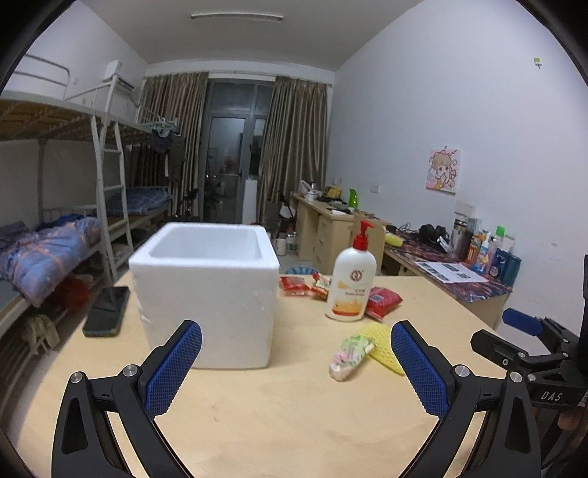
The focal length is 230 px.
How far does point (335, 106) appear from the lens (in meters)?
3.073

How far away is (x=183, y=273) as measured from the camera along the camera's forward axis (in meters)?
0.217

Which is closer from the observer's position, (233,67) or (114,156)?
(114,156)

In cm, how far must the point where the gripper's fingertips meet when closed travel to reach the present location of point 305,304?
35.9

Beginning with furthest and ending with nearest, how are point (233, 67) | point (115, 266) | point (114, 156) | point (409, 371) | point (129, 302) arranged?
point (233, 67), point (114, 156), point (115, 266), point (129, 302), point (409, 371)

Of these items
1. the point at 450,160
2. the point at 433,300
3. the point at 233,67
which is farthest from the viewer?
the point at 233,67

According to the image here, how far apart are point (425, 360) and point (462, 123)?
1645mm

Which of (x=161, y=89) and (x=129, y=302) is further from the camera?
(x=161, y=89)

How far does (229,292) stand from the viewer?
0.778 feet

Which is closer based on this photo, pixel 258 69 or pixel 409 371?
pixel 409 371

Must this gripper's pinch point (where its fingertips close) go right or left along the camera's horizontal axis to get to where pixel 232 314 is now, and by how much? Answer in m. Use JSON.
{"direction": "left", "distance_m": 0.072}

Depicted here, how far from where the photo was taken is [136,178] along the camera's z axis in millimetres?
2978

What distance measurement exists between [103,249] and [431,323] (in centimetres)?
213.3

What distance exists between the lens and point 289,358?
0.322 m

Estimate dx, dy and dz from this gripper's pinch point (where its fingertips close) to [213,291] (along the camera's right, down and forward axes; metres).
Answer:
(-0.089, 0.003, 0.101)

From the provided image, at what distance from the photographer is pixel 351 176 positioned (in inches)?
104.90

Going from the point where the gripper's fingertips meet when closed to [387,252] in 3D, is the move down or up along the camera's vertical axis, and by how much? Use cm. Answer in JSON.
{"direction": "up", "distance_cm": 5.4}

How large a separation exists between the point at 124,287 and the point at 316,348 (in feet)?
1.388

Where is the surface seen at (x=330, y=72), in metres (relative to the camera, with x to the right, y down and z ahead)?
(0.628, -3.251, 3.017)

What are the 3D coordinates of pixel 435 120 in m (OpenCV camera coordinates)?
(1.036, -1.000, 1.215)

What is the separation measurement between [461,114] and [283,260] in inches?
93.26

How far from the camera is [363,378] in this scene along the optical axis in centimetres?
29.2

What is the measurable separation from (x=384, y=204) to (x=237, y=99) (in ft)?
9.954

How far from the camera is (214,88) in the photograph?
2.896 m

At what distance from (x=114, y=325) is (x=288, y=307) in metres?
0.346

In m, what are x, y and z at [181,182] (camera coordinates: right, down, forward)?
(-1.830, -1.181, 3.180)

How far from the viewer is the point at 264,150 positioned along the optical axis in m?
3.341
